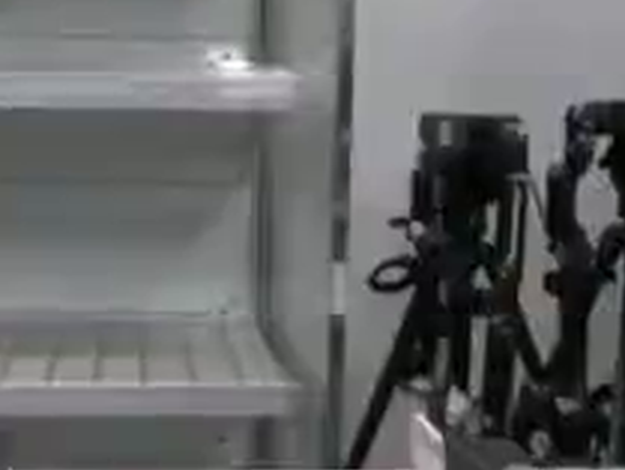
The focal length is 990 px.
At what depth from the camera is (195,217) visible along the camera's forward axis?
5.056ft

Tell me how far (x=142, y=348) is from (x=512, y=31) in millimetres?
949

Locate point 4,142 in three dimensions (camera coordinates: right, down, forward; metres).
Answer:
(-0.474, -0.142, 1.460)

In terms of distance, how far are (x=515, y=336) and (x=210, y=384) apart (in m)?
0.381

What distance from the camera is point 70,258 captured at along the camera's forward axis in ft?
4.930

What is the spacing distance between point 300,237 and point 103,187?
16.58 inches

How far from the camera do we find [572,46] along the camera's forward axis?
6.204ft

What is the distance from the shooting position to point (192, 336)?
140.2cm

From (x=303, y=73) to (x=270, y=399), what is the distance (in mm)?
399

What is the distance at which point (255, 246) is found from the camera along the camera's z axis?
1539mm

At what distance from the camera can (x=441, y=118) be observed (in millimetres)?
1416

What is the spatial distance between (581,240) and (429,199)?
0.211 metres

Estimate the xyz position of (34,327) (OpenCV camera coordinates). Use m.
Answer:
(-0.406, 0.135, 1.396)

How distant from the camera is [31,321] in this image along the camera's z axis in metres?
1.434

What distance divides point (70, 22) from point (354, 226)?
2.030 ft

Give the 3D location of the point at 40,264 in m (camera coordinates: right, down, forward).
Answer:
(-0.425, 0.046, 1.493)

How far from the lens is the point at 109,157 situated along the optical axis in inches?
59.07

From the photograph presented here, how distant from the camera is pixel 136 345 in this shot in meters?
1.344
